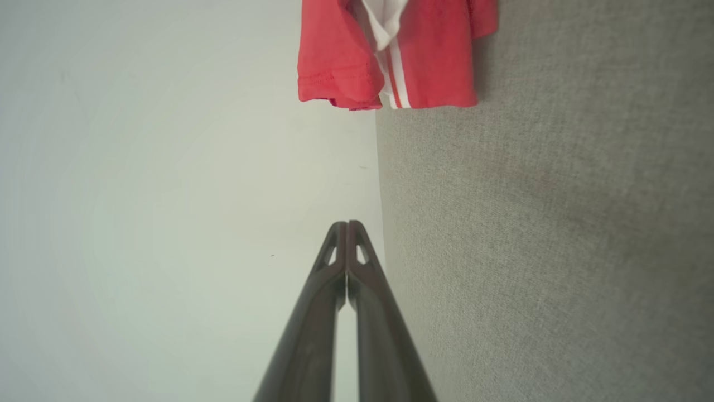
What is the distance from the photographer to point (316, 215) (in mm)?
567

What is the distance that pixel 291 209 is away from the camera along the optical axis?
1.811 ft

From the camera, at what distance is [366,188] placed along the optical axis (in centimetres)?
56.4

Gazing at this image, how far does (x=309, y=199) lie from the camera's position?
0.55 m

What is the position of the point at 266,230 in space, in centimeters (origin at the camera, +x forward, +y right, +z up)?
(55.6, -18.5, -1.4)

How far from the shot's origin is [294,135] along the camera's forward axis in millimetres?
506

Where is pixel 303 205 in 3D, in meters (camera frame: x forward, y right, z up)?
(0.554, -0.109, 0.037)

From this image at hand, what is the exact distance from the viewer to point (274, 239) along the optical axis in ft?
1.85

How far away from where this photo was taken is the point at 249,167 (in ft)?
1.68

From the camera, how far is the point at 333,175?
542 mm
